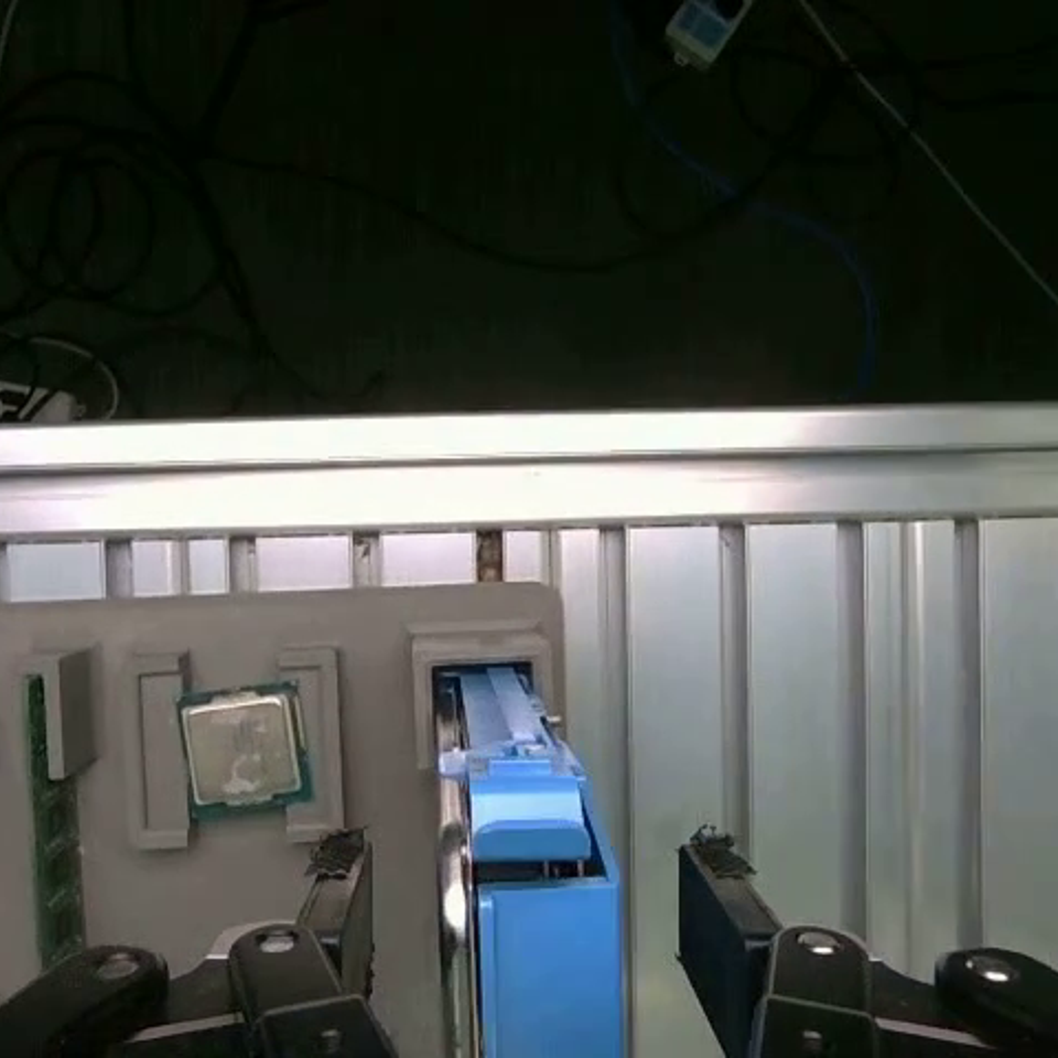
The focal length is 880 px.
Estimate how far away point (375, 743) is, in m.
0.274
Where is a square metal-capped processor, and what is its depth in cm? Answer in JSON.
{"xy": [241, 737], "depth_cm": 26.2}
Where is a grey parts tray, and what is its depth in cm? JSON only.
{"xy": [168, 876], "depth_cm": 27.4}
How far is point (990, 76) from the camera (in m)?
1.124
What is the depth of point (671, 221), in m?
1.117
